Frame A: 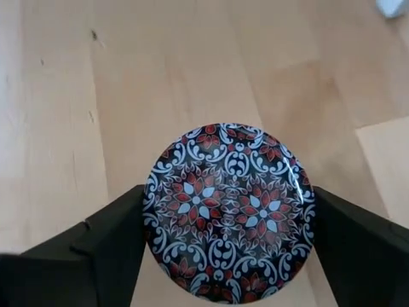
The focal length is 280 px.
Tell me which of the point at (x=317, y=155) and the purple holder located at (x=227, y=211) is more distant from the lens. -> The point at (x=317, y=155).
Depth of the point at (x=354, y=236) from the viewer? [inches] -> 2.9 inches.
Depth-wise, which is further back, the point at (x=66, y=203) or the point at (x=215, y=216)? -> The point at (x=66, y=203).
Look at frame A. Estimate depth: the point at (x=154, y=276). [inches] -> 5.6 inches.
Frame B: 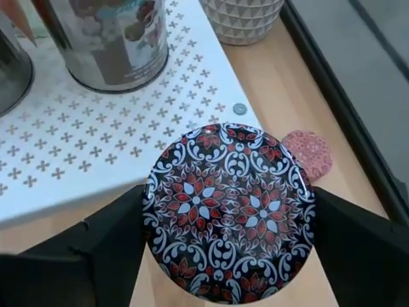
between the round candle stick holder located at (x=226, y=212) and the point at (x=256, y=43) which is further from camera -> The point at (x=256, y=43).
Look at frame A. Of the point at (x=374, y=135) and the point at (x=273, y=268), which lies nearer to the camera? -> The point at (x=273, y=268).
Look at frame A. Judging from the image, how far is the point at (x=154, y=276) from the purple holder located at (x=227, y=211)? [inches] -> 3.1 inches.
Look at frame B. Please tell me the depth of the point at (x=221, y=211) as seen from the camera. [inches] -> 3.5 inches.
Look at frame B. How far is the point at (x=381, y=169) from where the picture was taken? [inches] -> 13.6 inches.
